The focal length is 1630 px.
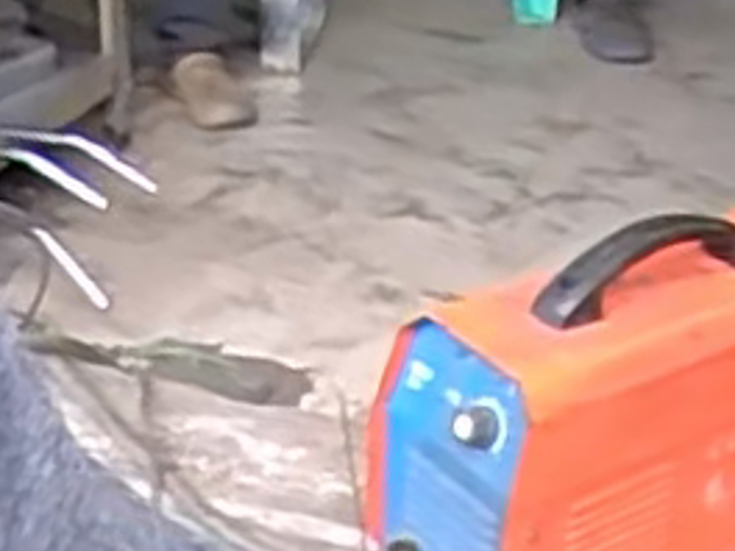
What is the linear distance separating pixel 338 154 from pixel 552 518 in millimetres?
1745

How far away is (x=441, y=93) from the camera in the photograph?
291.3 cm

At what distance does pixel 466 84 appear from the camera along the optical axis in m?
2.953

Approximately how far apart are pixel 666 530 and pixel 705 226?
0.203 meters

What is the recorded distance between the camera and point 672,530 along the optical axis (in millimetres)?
1070

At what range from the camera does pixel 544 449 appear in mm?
955

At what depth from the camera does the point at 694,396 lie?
1017 millimetres

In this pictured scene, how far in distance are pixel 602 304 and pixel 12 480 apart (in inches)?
33.05

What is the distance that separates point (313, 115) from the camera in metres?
2.850

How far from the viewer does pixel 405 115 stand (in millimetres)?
2801

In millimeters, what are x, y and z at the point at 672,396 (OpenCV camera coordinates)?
(189, 75, 1000)

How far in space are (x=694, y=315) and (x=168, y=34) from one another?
75.99 inches

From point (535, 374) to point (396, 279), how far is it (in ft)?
4.455

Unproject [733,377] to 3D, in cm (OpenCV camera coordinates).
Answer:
(23.8, 6.6, 104.5)

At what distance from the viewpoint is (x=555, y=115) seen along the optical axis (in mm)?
2874

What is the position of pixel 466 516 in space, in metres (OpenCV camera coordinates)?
(0.062, 0.152, 1.028)

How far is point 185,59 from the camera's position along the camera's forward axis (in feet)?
9.225

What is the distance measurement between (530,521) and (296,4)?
2.046m
